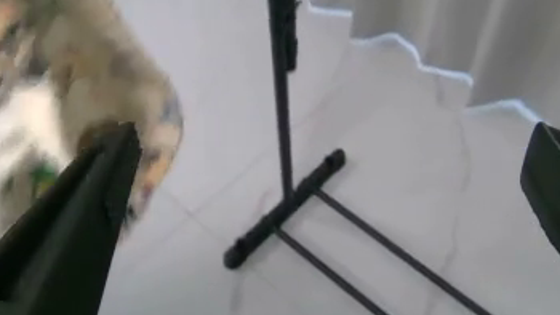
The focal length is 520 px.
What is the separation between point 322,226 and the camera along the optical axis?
3.944 feet

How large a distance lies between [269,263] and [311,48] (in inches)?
27.65

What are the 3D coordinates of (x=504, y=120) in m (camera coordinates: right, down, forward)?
(0.606, -0.100, 1.371)

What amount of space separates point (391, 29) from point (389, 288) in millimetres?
796

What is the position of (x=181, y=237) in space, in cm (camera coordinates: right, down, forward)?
(-22.4, 18.2, 119.2)

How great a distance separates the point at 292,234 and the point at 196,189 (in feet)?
0.858

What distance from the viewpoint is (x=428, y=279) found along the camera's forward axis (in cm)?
113.0

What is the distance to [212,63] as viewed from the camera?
151.9 cm

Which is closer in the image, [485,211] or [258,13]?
[485,211]

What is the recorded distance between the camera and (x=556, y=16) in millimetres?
1155

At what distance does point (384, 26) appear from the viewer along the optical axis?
1.537 m

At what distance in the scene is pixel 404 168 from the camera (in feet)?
4.286

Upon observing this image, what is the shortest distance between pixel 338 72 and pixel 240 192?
0.488 meters

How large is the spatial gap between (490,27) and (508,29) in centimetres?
4.7

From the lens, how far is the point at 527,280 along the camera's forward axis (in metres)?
1.132

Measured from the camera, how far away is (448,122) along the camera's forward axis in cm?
138.2

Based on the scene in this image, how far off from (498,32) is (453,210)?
1.481 ft

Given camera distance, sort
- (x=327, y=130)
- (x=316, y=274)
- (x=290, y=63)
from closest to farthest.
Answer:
(x=290, y=63) < (x=316, y=274) < (x=327, y=130)

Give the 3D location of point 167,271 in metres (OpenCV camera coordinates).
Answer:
(-0.247, 0.249, 1.146)

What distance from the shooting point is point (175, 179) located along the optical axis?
4.192ft

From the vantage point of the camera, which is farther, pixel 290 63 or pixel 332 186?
pixel 332 186

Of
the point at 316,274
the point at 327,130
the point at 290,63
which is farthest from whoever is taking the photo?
the point at 327,130

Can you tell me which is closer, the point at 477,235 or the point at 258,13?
the point at 477,235
